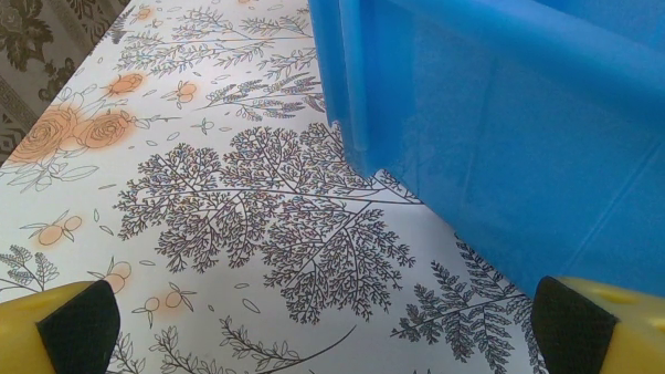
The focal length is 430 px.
Looking through the camera, the blue bin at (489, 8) is about 9.1cm away.
Depth aside, aligning with the blue bin needs a move of 3.5cm right and 5.8cm up.
